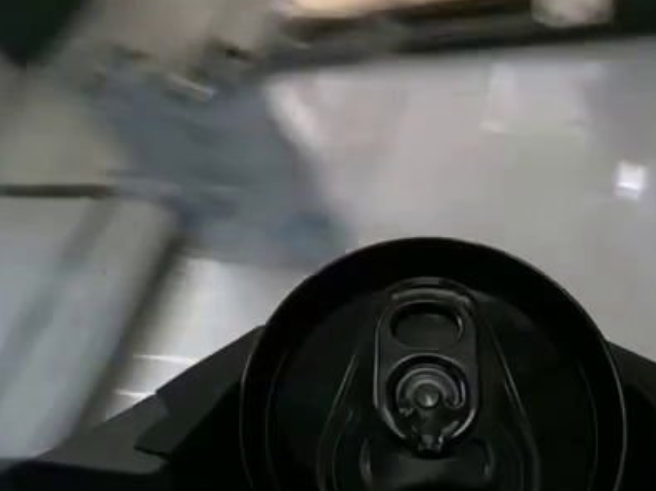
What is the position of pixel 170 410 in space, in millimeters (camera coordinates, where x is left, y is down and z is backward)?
(20, 21, -70)

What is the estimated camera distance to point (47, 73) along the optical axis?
3.249 m

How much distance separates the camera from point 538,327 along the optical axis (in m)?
0.084

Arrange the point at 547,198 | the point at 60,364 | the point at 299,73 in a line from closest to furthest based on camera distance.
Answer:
the point at 547,198
the point at 299,73
the point at 60,364

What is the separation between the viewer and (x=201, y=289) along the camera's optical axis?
0.443 meters

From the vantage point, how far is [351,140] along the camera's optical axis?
0.488 metres

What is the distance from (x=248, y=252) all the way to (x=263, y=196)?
96 mm

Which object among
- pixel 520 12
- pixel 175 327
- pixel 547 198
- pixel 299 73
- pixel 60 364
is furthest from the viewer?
pixel 60 364

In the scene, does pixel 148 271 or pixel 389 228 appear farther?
pixel 148 271

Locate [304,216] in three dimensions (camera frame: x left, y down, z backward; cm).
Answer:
(1.5, -2.0, -37.2)

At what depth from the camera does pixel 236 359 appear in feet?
0.290

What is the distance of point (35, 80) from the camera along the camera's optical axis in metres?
3.256

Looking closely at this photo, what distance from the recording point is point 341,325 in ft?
0.292

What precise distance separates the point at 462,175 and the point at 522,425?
0.361 meters

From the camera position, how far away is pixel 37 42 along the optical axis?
128.35 inches

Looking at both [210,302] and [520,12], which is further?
[520,12]

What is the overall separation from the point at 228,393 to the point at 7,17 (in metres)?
3.725

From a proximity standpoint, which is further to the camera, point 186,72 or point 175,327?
point 175,327

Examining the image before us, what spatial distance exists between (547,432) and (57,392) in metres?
1.933

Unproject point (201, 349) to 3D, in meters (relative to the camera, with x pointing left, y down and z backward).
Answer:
(0.092, 0.077, -0.406)

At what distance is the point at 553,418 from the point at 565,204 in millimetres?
324

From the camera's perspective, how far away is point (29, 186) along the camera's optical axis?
2573 mm
